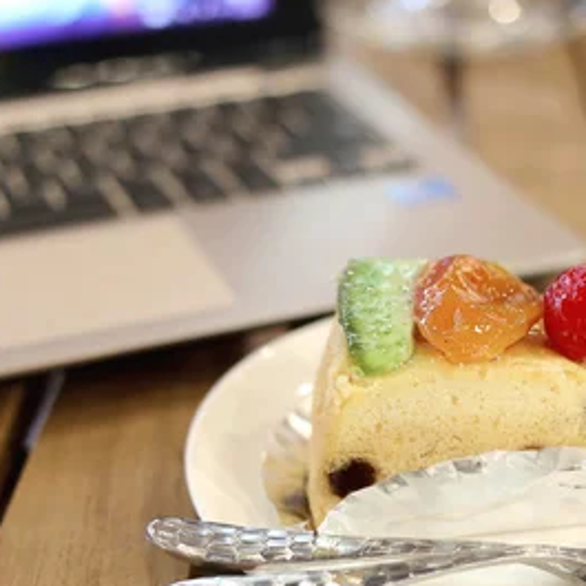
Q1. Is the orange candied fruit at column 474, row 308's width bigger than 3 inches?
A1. No

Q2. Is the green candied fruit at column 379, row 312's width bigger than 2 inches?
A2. No

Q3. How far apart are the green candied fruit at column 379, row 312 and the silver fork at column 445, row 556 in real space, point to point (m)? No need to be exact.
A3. ~0.07 metres

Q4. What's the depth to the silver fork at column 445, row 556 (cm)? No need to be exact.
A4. ~49 centimetres

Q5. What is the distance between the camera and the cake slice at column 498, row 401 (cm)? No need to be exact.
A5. ~53 centimetres

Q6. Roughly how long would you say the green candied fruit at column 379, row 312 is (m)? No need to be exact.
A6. ~0.03 metres

